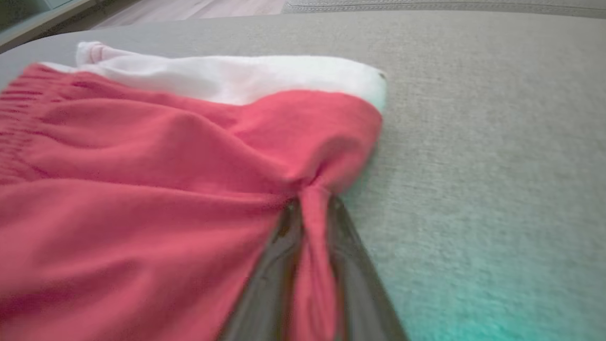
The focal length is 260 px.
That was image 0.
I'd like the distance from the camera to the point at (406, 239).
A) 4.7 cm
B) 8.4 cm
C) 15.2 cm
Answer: B)
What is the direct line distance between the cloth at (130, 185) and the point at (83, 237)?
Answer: 2.2 cm
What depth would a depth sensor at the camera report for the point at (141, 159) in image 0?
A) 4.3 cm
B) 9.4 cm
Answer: B)
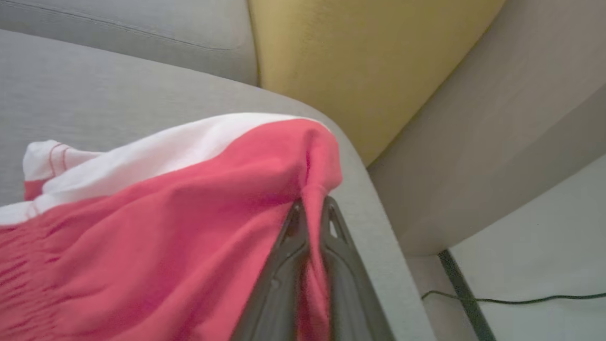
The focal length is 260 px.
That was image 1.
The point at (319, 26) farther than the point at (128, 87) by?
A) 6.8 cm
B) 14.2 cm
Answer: B)
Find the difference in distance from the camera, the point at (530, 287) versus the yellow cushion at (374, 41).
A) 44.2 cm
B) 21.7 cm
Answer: B)
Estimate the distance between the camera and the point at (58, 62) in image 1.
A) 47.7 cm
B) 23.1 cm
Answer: B)
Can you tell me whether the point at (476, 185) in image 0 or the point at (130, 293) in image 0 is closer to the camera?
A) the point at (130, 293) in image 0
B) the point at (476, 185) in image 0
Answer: A)
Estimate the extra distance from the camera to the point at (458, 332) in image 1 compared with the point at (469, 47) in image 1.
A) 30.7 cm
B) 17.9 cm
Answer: A)
